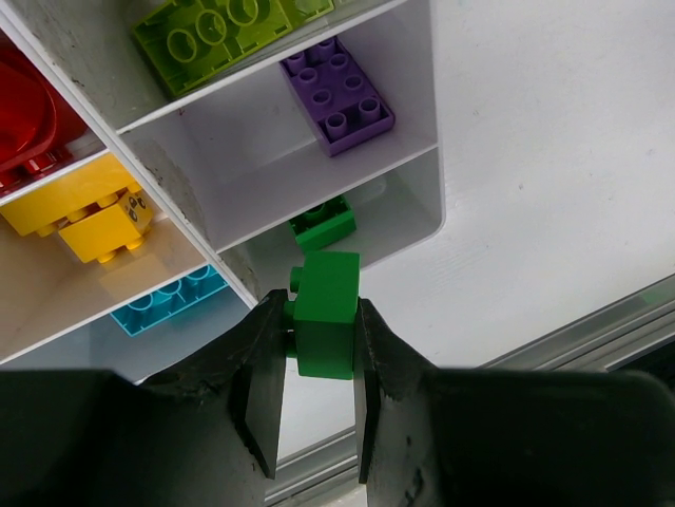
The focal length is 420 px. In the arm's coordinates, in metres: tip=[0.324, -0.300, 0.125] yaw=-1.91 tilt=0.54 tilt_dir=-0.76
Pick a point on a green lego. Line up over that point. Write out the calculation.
Green lego: at (329, 222)
Going straight down, the gripper lands at: (320, 303)
Offset right in the image ≈ 0.017 m
Offset up in the image ≈ 0.009 m
Image right, in the arm's axes = (cos(yaw), sin(yaw)) = (cos(-1.91), sin(-1.91)) = (-0.333, -0.943)
Image up, in the arm's axes = (-sin(yaw), cos(yaw)) = (0.943, -0.333)
Move = offset right × image right + offset up × image up = 0.017 × (-0.333, -0.943) + 0.009 × (0.943, -0.333) = (0.003, -0.019) m
Goal = tip + move = (0.324, -0.300) + (0.003, -0.019) = (0.327, -0.319) m
Distance to move = √(0.003² + (-0.019)²) = 0.019 m
Lined up before the move (within 0.02 m)? 0.019 < 0.02, so yes
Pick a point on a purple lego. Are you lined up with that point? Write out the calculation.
Purple lego: at (348, 113)
Going straight down, the gripper lands at: (320, 303)
Offset right in the image ≈ 0.025 m
Offset up in the image ≈ 0.061 m
Image right, in the arm's axes = (cos(yaw), sin(yaw)) = (cos(-1.91), sin(-1.91)) = (-0.333, -0.943)
Image up, in the arm's axes = (-sin(yaw), cos(yaw)) = (0.943, -0.333)
Move = offset right × image right + offset up × image up = 0.025 × (-0.333, -0.943) + 0.061 × (0.943, -0.333) = (0.049, -0.044) m
Goal = tip + move = (0.324, -0.300) + (0.049, -0.044) = (0.373, -0.344) m
Distance to move = √(0.049² + (-0.044)²) = 0.066 m
Lined up (within 0.02 m)? 0.066 ≥ 0.02, so no
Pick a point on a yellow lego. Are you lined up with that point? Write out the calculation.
Yellow lego: at (120, 224)
Going straight down, the gripper lands at: (320, 303)
Offset right in the image ≈ -0.081 m
Offset up in the image ≈ 0.012 m
Image right, in the arm's axes = (cos(yaw), sin(yaw)) = (cos(-1.91), sin(-1.91)) = (-0.333, -0.943)
Image up, in the arm's axes = (-sin(yaw), cos(yaw)) = (0.943, -0.333)
Move = offset right × image right + offset up × image up = -0.081 × (-0.333, -0.943) + 0.012 × (0.943, -0.333) = (0.038, 0.072) m
Goal = tip + move = (0.324, -0.300) + (0.038, 0.072) = (0.362, -0.228) m
Distance to move = √(0.038² + 0.072²) = 0.081 m
Lined up (within 0.02 m)? 0.081 ≥ 0.02, so no
